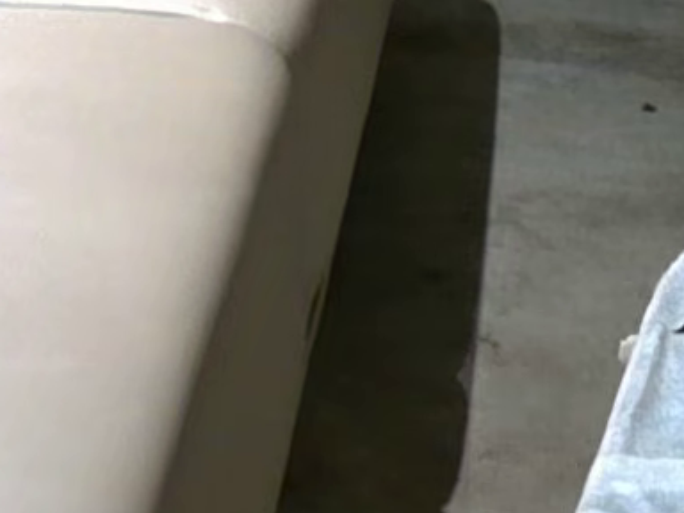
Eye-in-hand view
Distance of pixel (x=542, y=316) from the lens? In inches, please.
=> 44.0
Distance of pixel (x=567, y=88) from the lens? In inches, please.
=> 57.0
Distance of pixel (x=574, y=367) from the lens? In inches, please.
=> 41.8
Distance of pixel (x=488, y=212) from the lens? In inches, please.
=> 49.3
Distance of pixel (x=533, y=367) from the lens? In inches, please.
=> 42.0
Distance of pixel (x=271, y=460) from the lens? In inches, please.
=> 28.2
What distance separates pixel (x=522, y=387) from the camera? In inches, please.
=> 41.2
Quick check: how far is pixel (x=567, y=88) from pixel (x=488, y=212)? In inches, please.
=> 11.2
